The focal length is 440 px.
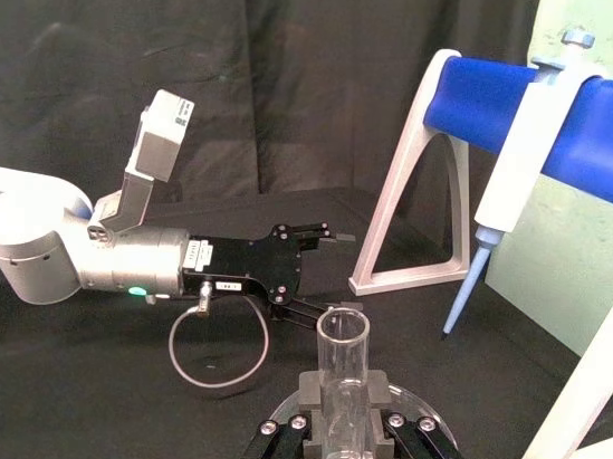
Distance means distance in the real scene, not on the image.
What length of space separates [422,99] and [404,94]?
1.254 feet

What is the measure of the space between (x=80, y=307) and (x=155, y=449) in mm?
223

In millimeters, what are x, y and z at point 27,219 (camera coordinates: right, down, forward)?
(-208, -7, 328)

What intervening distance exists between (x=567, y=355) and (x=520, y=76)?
0.954 feet

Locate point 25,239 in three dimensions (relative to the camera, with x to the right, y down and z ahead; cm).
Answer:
(-20.5, 0.7, 31.9)

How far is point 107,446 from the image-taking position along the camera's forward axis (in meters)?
0.336

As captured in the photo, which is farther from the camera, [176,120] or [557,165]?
[557,165]

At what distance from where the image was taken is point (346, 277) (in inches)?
22.32

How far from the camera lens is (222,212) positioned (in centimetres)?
75.0

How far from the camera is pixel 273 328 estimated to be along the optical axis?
18.32 inches

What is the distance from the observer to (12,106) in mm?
652

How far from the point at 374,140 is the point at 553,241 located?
38.1cm

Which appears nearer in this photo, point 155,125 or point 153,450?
point 155,125

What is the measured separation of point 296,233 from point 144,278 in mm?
136

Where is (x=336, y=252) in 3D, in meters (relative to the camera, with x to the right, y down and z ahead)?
(0.043, 0.034, 0.622)

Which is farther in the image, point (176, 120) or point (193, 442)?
point (193, 442)

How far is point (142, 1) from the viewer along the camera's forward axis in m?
0.637

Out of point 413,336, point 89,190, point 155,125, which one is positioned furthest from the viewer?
point 89,190

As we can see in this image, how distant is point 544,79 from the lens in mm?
287

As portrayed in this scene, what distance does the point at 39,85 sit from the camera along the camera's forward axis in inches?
25.55

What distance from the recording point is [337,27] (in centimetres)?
73.1

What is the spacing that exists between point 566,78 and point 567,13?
0.557m

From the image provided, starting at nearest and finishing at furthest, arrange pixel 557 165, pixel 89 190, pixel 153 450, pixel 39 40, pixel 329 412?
pixel 329 412 → pixel 557 165 → pixel 153 450 → pixel 39 40 → pixel 89 190
